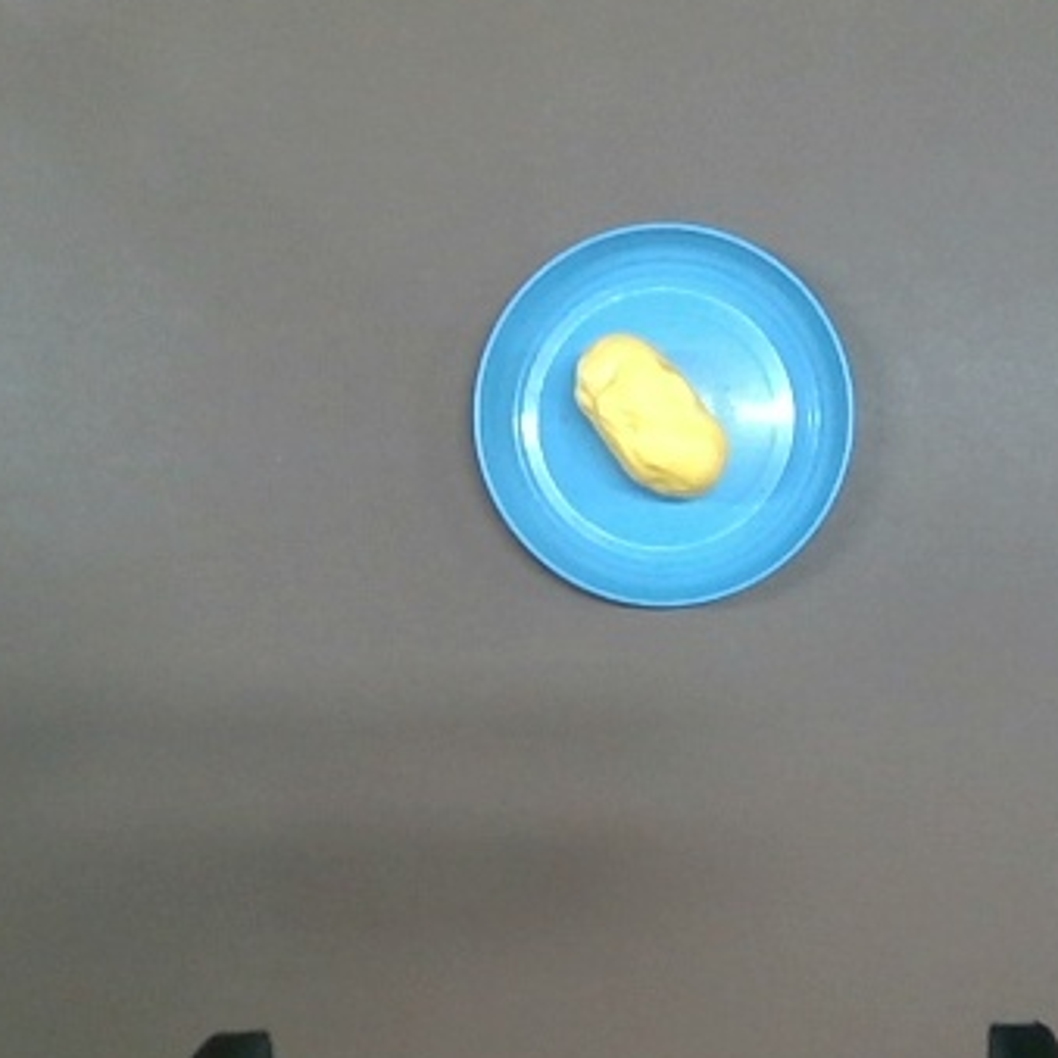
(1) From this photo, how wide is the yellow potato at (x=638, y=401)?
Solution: 5.1cm
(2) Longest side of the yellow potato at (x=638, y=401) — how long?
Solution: 9.1cm
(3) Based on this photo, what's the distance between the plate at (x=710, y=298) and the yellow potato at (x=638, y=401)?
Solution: 8.2cm
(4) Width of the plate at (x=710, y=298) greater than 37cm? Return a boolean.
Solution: False
